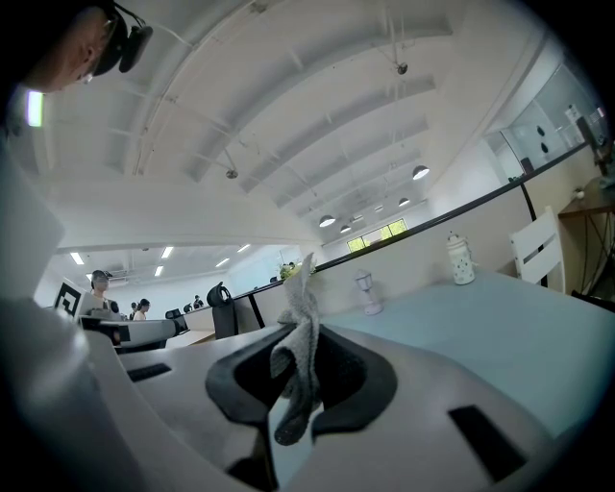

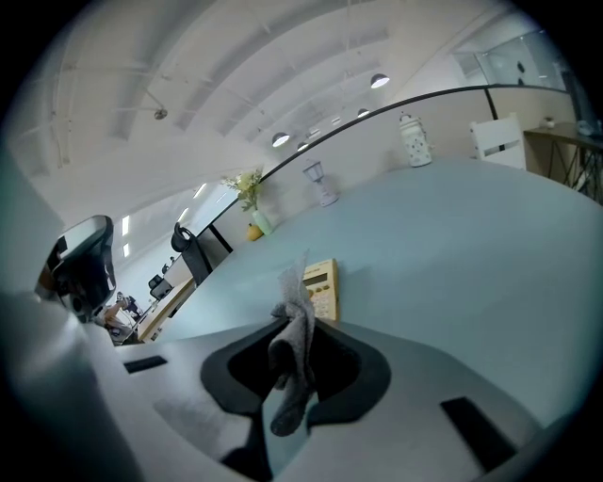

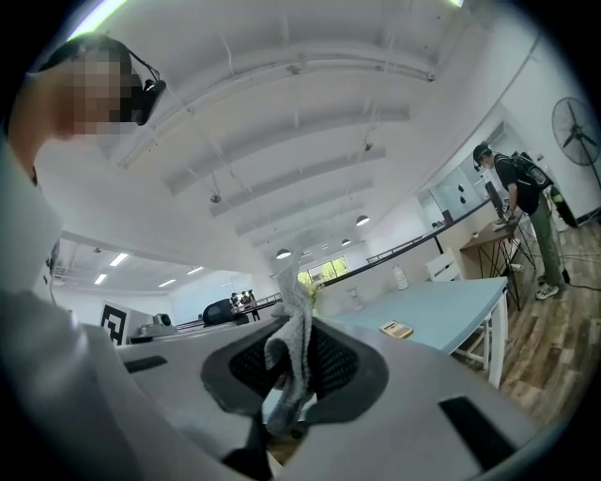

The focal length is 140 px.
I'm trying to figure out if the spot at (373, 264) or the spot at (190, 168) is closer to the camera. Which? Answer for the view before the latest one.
spot at (373, 264)
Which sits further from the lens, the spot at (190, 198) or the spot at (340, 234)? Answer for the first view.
spot at (340, 234)
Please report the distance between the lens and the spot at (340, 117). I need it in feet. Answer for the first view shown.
7.8
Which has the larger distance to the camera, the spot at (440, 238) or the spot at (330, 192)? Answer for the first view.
spot at (330, 192)
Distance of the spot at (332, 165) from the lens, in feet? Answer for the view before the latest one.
1.8
